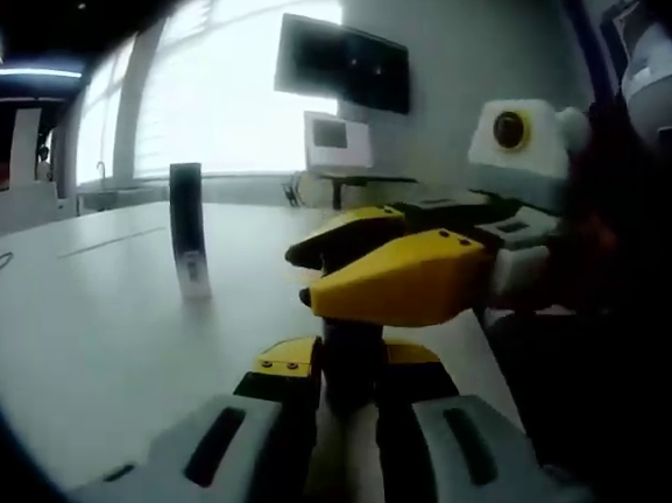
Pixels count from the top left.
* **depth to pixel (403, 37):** 86.3 cm
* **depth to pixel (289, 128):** 115.7 cm
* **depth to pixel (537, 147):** 9.2 cm
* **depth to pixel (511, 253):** 7.1 cm
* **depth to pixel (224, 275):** 26.3 cm
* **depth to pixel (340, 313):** 6.7 cm
